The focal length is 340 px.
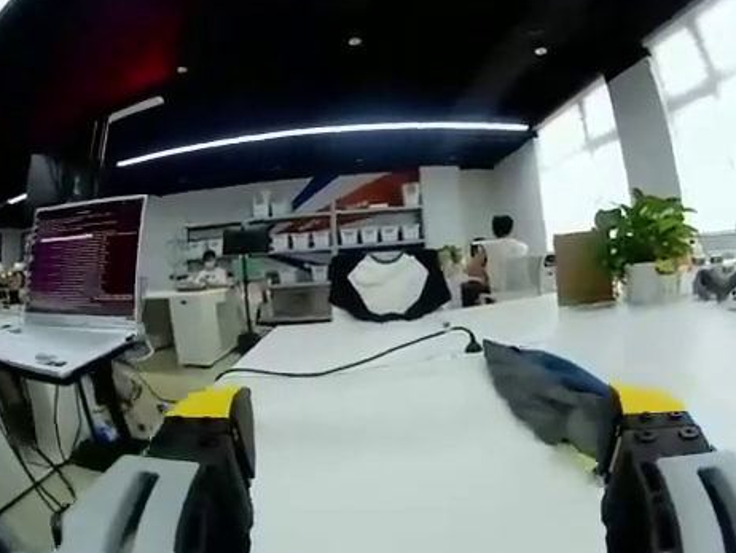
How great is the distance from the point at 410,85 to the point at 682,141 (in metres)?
2.584

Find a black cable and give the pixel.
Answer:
(354, 365)

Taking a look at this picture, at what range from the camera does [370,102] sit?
3.199 m

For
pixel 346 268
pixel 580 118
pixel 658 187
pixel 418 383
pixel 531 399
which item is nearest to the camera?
pixel 531 399

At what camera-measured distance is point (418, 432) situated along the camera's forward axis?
37.9 centimetres

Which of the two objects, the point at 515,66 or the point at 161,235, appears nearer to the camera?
the point at 515,66

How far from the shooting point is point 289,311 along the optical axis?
5195 mm

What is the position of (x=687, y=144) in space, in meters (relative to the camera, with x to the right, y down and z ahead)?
(2.447, -0.984, 1.550)

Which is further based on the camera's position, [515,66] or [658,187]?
[515,66]

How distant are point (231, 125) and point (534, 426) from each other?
3973 millimetres

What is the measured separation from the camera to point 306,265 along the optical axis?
5.369m

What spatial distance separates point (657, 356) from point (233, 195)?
239.32 inches

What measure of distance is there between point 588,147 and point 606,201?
67.9cm

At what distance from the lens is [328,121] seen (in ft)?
11.618

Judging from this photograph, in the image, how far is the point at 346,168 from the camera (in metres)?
5.531

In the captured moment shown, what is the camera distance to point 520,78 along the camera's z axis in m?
2.654

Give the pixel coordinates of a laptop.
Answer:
(75, 270)

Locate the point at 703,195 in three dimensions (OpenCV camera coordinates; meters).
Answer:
(2.479, -0.544, 1.499)

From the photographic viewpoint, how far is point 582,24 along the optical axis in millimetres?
1676
